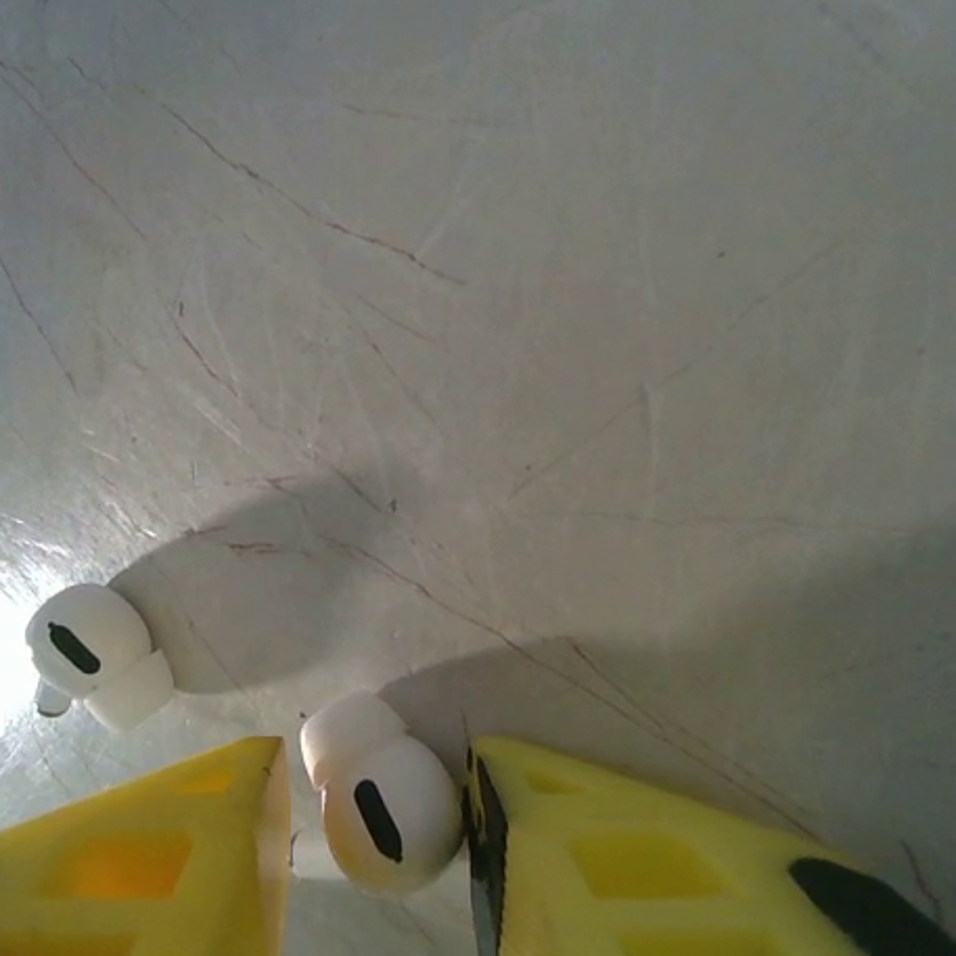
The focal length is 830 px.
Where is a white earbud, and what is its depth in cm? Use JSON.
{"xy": [390, 798], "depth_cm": 8.7}
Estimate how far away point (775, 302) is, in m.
0.065
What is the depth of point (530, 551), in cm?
8.3
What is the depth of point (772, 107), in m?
0.062
